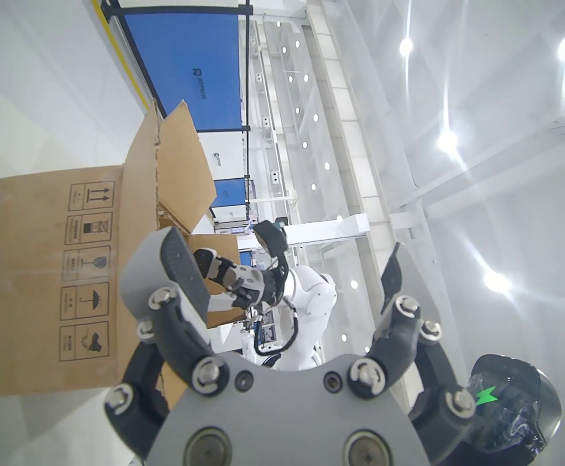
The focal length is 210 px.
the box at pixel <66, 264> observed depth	0.20 metres
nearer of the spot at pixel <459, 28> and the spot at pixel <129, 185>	The spot at pixel <129, 185>
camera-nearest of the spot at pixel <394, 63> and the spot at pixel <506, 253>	The spot at pixel <506, 253>
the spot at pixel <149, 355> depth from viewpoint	0.08 metres
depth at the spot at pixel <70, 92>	1.17 metres
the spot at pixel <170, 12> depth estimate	1.60 metres
